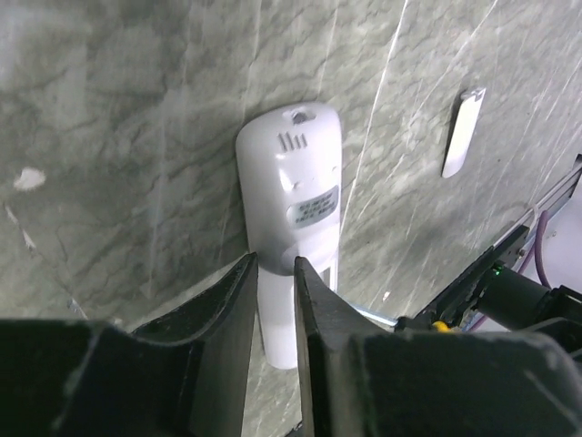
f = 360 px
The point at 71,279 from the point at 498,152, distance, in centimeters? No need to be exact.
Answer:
My estimate is 32 cm.
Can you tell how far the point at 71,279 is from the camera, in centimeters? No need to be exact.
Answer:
Close to 11 cm.
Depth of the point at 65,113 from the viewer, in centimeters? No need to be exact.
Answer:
Approximately 9 cm.
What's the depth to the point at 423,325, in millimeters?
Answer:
Roughly 182 mm.
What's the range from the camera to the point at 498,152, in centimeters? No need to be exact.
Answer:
Close to 30 cm.
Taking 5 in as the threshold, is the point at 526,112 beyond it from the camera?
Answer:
Yep
